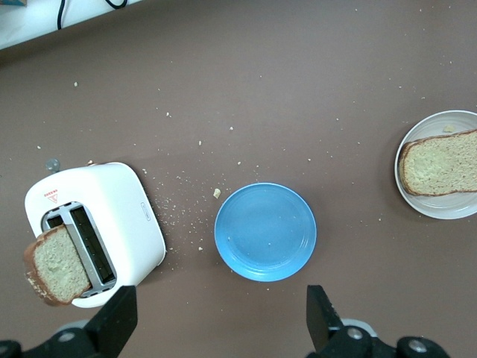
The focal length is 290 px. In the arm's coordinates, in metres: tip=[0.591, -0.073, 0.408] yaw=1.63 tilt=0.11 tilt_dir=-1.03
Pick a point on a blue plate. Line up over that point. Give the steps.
Blue plate: at (265, 225)
Going straight down, the gripper lands at: (255, 185)
Error right in the image: about 0.018 m
Error up in the image: about -0.082 m
Image right, in the arm's axes = (cos(yaw), sin(yaw)) = (cos(1.63), sin(1.63)) = (-0.059, 0.998)
Image up, in the arm's axes = (-sin(yaw), cos(yaw)) = (-0.998, -0.059)
Move = error right * image right + error up * image up = 0.018 * (-0.059, 0.998) + (-0.082) * (-0.998, -0.059) = (0.081, 0.023) m
New position = tip + move = (0.591, -0.073) + (0.081, 0.023) = (0.672, -0.050) m
Distance to move = sqrt(0.081^2 + 0.023^2) = 0.084 m
Lined up to begin with (within 0.02 m)? 0.084 >= 0.02, so no
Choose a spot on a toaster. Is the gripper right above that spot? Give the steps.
Toaster: at (100, 201)
Going straight down, the gripper lands at: (255, 185)
Error right in the image: about -0.230 m
Error up in the image: about -0.001 m
Image right, in the arm's axes = (cos(yaw), sin(yaw)) = (cos(1.63), sin(1.63)) = (-0.059, 0.998)
Image up, in the arm's axes = (-sin(yaw), cos(yaw)) = (-0.998, -0.059)
Move = error right * image right + error up * image up = -0.230 * (-0.059, 0.998) + (-0.001) * (-0.998, -0.059) = (0.015, -0.229) m
New position = tip + move = (0.591, -0.073) + (0.015, -0.229) = (0.606, -0.302) m
Distance to move = sqrt(0.015^2 + (-0.229)^2) = 0.229 m
Lined up (within 0.02 m)? 0.229 >= 0.02, so no
